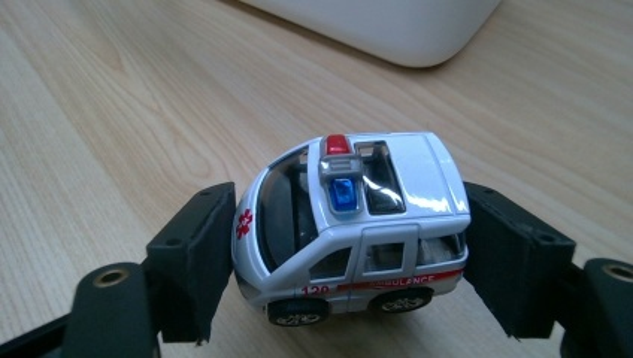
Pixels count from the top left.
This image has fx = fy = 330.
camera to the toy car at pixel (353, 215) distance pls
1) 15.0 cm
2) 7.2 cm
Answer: 2
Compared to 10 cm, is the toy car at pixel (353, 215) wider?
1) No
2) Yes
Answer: 1
